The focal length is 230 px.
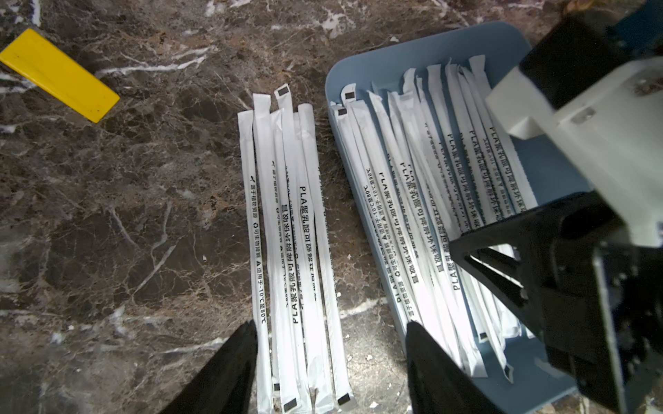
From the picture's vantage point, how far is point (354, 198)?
0.204 m

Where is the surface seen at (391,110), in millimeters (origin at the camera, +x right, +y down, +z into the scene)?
(60, -78, 213)

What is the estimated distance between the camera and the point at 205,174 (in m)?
0.199

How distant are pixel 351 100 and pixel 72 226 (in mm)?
249

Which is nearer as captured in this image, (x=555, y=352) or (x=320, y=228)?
(x=555, y=352)

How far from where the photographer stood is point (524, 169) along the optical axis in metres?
0.218

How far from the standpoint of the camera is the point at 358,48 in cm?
23.0

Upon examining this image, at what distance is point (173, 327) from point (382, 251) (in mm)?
175

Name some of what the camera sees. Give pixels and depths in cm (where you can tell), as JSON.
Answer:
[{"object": "storage box", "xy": [401, 50]}, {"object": "yellow block", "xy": [59, 75], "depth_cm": 17.5}]

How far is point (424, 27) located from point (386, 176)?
6.39 inches

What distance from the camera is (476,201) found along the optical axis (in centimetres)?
21.3

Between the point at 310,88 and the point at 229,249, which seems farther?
the point at 310,88

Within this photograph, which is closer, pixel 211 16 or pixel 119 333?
pixel 119 333

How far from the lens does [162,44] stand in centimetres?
21.1

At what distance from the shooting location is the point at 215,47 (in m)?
0.215

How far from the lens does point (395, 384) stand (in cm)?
19.1

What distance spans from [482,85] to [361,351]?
0.848 ft

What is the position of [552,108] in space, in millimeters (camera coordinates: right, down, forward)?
(99, -38, 101)
